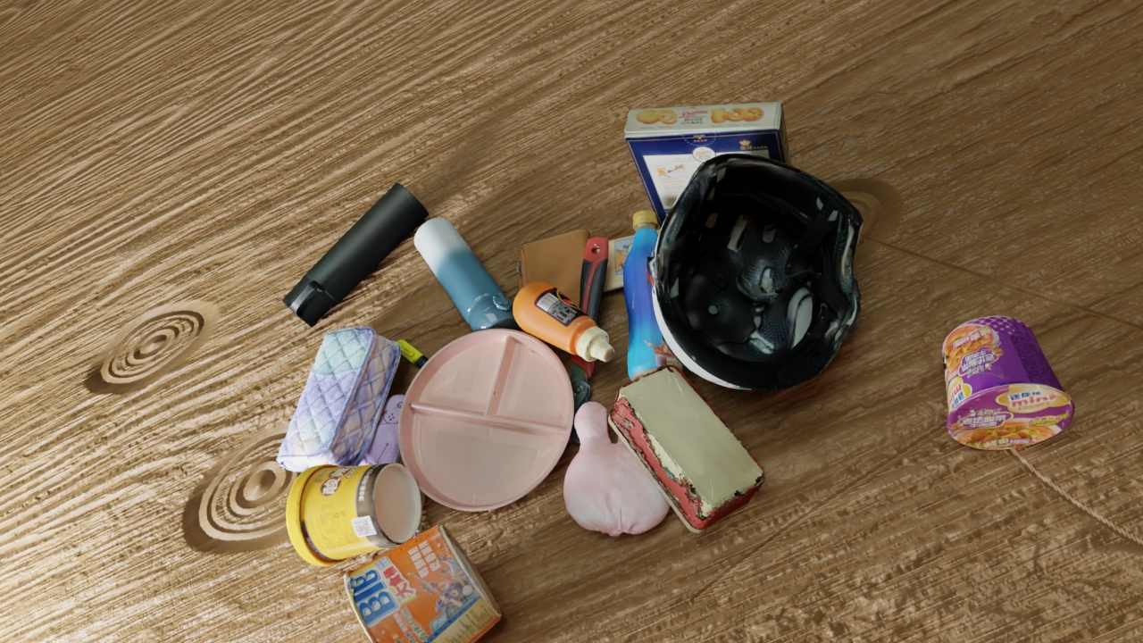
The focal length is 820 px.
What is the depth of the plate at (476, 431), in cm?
99.9
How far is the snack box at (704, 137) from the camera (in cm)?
99.4
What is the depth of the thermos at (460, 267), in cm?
111.9
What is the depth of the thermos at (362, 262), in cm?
120.3
